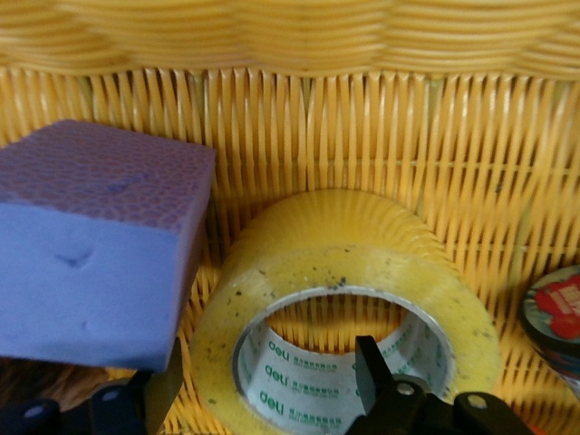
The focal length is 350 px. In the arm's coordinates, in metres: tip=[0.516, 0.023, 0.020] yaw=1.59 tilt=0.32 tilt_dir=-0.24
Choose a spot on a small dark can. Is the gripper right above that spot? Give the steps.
Small dark can: pixel (556, 316)
Going straight down, the gripper lands at: (271, 333)
Error right in the picture ≈ 0.118 m
Error up in the picture ≈ 0.027 m
Picture right, in the arm's axes = (cos(yaw), sin(yaw)) = (cos(1.59), sin(1.59)) = (-0.019, 1.000)
Picture up, in the arm's axes = (-sin(yaw), cos(yaw)) = (-1.000, -0.019)
Move = error right × picture right + error up × picture up = 0.118 × (-0.019, 1.000) + 0.027 × (-1.000, -0.019) = (-0.029, 0.117) m
New position = tip + move = (0.516, 0.023) + (-0.029, 0.117) = (0.487, 0.140) m
Distance to move = √((-0.029)² + 0.117²) = 0.121 m
Lined up (within 0.02 m)? 0.121 ≥ 0.02, so no
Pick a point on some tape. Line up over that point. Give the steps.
Tape: pixel (345, 264)
Going straight down, the gripper lands at: (271, 333)
Error right in the picture ≈ 0.029 m
Error up in the picture ≈ 0.065 m
Picture right, in the arm's axes = (cos(yaw), sin(yaw)) = (cos(1.59), sin(1.59)) = (-0.019, 1.000)
Picture up, in the arm's axes = (-sin(yaw), cos(yaw)) = (-1.000, -0.019)
Move = error right × picture right + error up × picture up = 0.029 × (-0.019, 1.000) + 0.065 × (-1.000, -0.019) = (-0.066, 0.028) m
New position = tip + move = (0.516, 0.023) + (-0.066, 0.028) = (0.450, 0.051) m
Distance to move = √((-0.066)² + 0.028²) = 0.072 m
Lined up already (within 0.02 m)? 0.072 ≥ 0.02, so no
